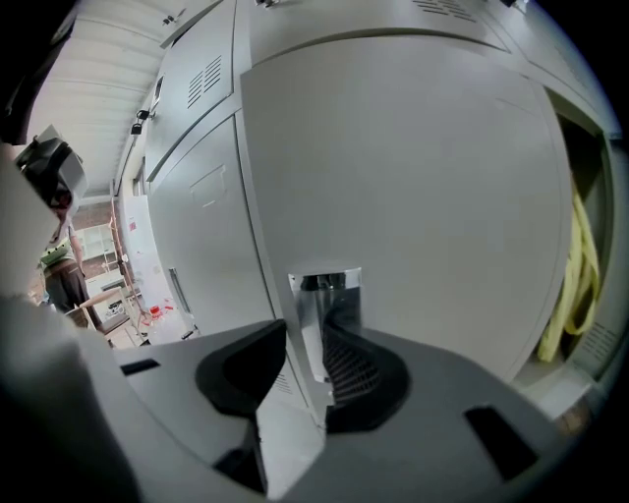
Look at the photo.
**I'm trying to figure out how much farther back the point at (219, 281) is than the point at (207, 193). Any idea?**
~30 mm.

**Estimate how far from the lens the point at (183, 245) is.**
~178 mm.

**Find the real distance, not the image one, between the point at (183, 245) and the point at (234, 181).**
~139 mm.

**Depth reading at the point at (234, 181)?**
~120 mm.

